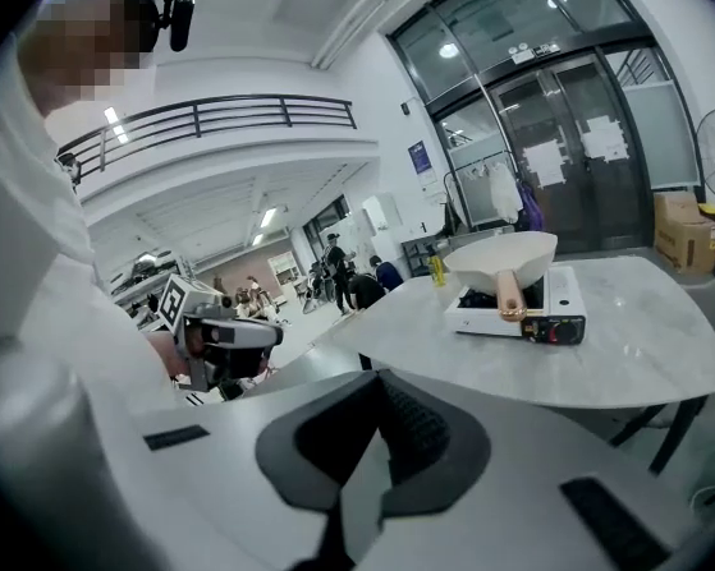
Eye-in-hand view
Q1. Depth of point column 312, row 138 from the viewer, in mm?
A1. about 2346 millimeters

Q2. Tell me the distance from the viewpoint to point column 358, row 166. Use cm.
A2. about 352 centimeters

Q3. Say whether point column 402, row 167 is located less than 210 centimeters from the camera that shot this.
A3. nope

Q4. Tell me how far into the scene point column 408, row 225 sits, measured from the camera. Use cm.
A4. about 323 centimeters

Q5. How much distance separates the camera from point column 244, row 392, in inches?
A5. about 81 inches

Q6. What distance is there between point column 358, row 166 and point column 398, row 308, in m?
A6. about 3.69 meters

